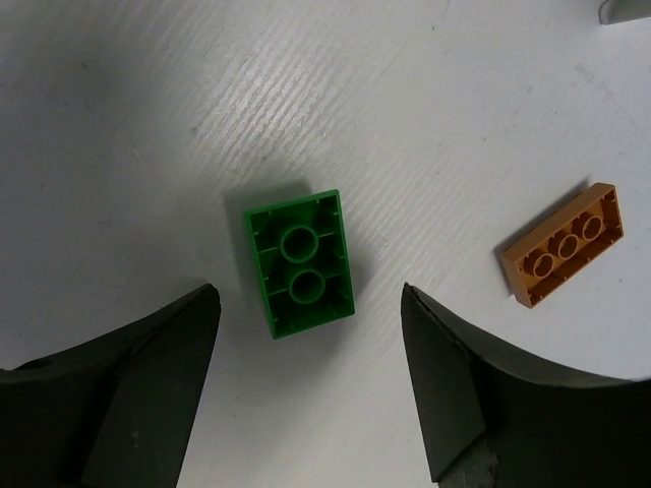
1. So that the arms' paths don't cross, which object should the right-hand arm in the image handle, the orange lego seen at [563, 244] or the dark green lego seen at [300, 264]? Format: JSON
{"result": "the orange lego"}
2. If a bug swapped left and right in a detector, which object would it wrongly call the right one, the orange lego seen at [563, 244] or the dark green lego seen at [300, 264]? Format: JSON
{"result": "the dark green lego"}
